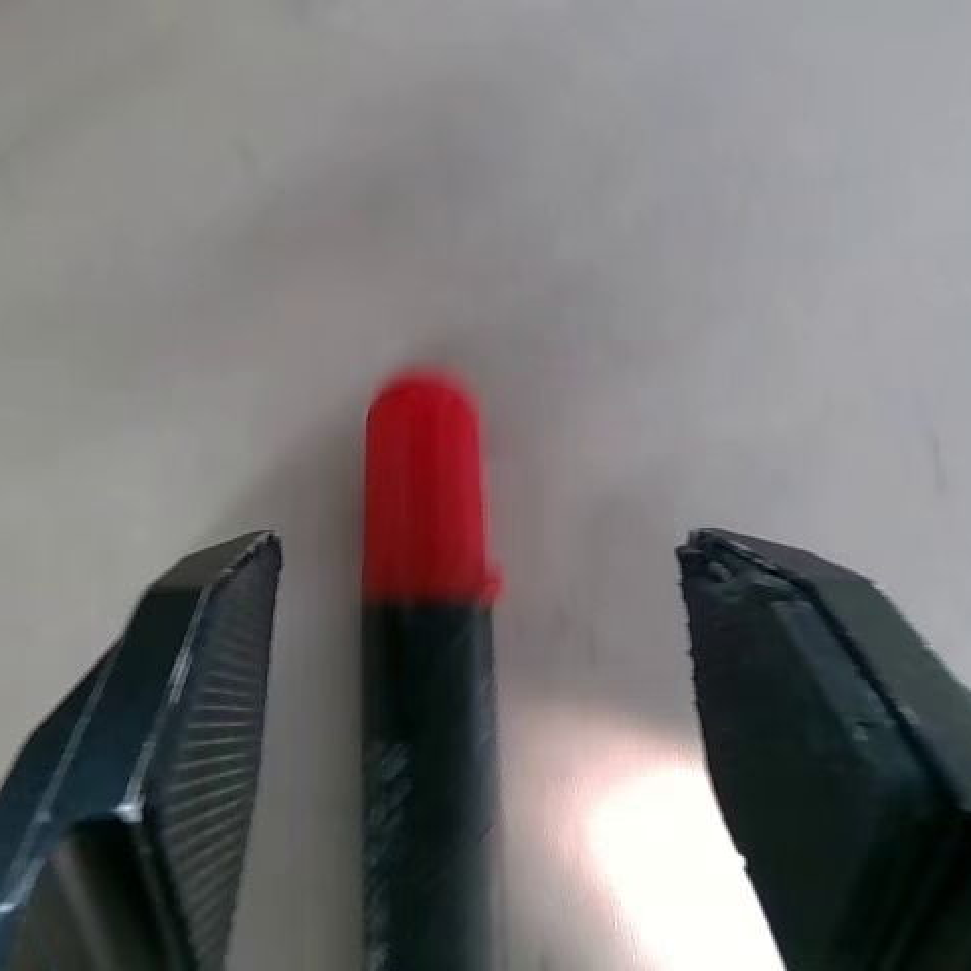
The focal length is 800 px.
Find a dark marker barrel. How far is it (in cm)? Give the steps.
Pixel: (429, 769)
Endpoints: (363, 673), (493, 672)
Apparent size = √((493 - 363)² + (673 - 672)²) = 130 px
Real size ≈ 1.7 cm
Distance = focal length · real size / apparent size = 800 · 1.7 / 130 = 10.5 cm
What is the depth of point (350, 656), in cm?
11.2
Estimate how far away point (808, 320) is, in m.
0.134
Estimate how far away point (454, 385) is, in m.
0.119
